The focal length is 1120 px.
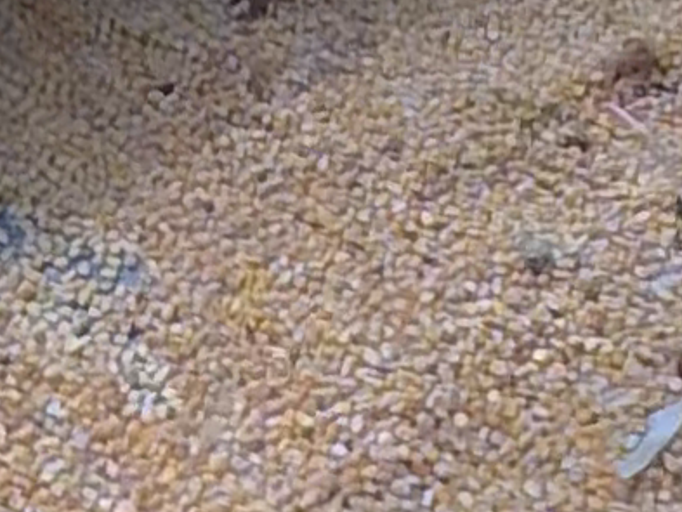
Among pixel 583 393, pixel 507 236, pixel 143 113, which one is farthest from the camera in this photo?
pixel 143 113

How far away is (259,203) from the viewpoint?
0.71 meters

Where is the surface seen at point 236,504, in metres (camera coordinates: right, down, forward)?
(-0.053, 0.126, 0.574)

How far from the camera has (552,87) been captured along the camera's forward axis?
2.465 ft

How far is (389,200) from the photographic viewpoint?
2.236 ft

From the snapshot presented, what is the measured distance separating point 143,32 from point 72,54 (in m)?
0.06

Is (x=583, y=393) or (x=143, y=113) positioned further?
(x=143, y=113)

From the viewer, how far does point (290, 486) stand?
22.62 inches

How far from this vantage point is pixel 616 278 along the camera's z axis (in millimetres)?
651

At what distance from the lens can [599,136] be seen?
734 mm

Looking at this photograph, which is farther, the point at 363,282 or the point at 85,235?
the point at 85,235

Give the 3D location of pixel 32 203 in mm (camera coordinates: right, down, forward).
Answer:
(-203, -34, 741)

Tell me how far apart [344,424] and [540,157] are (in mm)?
236

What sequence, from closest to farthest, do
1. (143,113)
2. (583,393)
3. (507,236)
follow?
1. (583,393)
2. (507,236)
3. (143,113)

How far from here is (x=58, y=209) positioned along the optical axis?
0.74 metres

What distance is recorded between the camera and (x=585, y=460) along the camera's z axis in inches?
22.54

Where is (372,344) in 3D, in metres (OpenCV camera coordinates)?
(0.017, 0.049, 0.622)

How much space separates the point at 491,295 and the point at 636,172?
14.8 cm

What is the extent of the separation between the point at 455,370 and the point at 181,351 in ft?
0.53

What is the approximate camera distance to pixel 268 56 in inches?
30.32

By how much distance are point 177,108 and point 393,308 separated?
9.15 inches

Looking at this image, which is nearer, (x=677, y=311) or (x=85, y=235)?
(x=677, y=311)

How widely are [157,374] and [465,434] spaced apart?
0.599 feet
